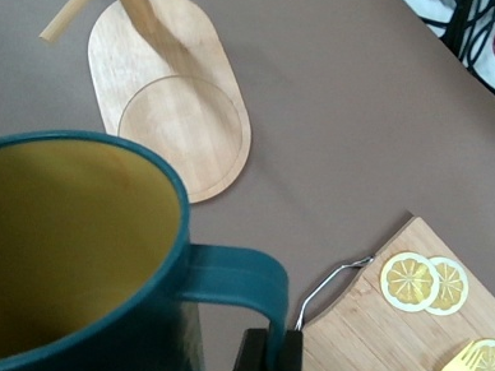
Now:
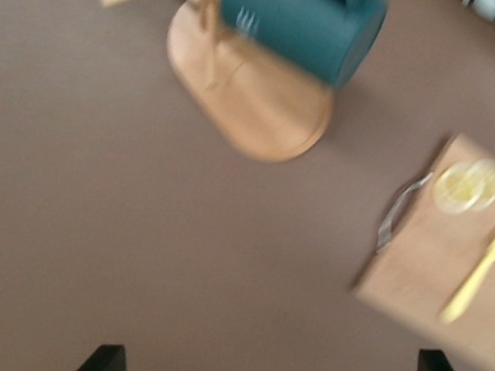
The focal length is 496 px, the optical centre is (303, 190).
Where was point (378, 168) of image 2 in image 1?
[312, 232]
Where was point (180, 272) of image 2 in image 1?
hidden
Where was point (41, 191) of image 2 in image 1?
out of view
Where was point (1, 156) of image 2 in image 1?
out of view
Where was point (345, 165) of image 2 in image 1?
[270, 216]
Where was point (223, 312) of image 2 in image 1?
hidden
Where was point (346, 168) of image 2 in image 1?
[271, 221]
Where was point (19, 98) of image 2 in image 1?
out of view
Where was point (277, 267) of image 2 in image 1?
hidden
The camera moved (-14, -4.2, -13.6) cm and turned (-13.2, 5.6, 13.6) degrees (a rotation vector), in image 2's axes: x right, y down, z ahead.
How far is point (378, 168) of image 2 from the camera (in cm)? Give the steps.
Match in image 1: (312, 232)
Lens distortion: small
Without the rotation = (312, 232) rotated by (13.2, -5.6, -13.6) degrees = (260, 121)
Shift in x = 260 − 378 = -118 px
Pixels from centre = 260 − 303 = -43 px
Depth = (focal length × move right − pixels from centre × move ahead) ÷ shift = (496 × (-14) − (-43) × (-13.6)) ÷ (-118) = (-6944 − 584.8) ÷ (-118) = -7528.8 ÷ (-118) = 63.8 cm
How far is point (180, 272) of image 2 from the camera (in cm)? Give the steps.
Match in image 1: hidden, so can't triangulate
Depth by eye ≈ 59.5 cm
